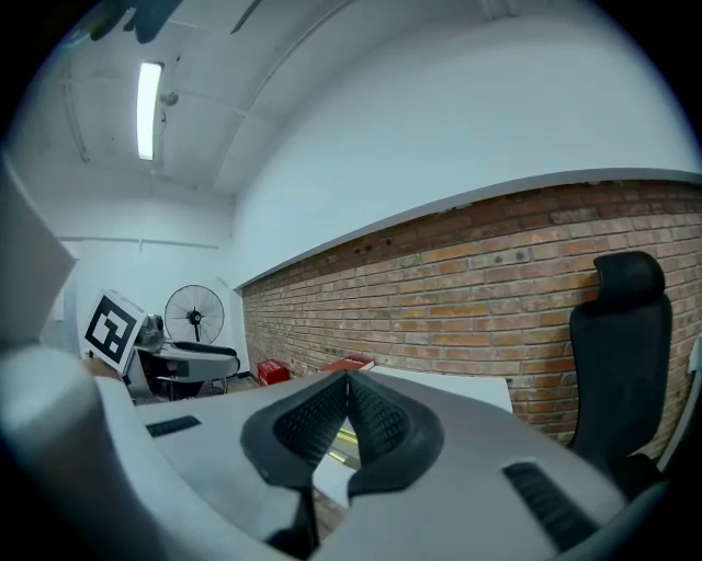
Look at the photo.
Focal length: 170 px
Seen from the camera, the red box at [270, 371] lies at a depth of 121.8 centimetres.
